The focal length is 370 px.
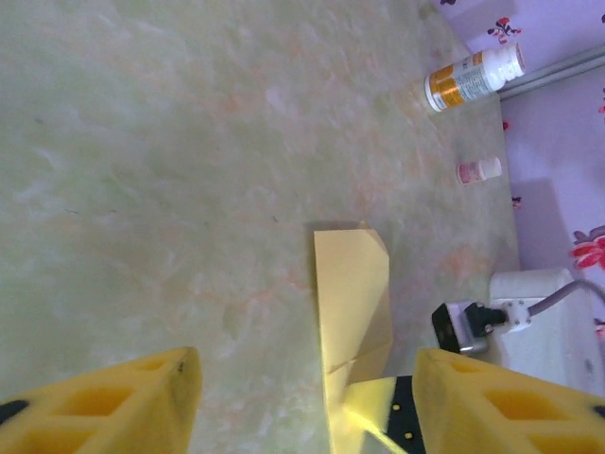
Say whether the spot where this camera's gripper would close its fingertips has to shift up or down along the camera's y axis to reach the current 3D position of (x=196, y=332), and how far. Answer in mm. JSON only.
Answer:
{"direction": "down", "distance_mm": 26}

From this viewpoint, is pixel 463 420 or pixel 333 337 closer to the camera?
pixel 463 420

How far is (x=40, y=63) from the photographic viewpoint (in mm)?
160

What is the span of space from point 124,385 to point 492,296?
0.563 metres

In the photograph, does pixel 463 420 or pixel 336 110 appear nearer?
pixel 463 420

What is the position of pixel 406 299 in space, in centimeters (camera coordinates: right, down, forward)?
(10.2, 7.1, 36.2)

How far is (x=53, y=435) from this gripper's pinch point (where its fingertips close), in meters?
0.055

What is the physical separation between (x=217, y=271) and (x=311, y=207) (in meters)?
0.096

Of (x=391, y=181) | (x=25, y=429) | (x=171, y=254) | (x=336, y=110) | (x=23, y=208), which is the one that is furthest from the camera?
(x=391, y=181)

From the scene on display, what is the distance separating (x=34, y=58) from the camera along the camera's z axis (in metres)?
0.159

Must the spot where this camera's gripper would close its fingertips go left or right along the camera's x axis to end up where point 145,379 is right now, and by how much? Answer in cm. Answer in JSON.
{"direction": "left", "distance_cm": 3.2}

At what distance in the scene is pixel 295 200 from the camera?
0.267m

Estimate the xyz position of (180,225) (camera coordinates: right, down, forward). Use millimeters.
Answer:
(-65, -1, 197)

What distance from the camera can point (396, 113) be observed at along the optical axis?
0.407 m

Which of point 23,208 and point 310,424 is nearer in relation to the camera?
point 23,208

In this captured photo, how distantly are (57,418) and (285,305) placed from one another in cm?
18.7

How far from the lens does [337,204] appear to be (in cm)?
30.3

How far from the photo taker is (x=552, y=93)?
75.0 centimetres

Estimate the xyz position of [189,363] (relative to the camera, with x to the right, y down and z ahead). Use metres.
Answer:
(-0.026, 0.032, 0.086)

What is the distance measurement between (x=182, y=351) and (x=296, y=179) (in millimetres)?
197

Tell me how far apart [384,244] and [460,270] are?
0.186 m

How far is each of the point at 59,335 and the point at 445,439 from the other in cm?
14.9

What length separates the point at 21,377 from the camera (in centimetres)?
14.0

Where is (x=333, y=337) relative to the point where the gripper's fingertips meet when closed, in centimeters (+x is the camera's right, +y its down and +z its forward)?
(2.2, 5.2, 17.8)

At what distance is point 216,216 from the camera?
0.707 feet

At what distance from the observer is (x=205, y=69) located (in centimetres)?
22.5

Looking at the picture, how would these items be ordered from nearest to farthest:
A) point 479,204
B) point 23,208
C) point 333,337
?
point 23,208 → point 333,337 → point 479,204
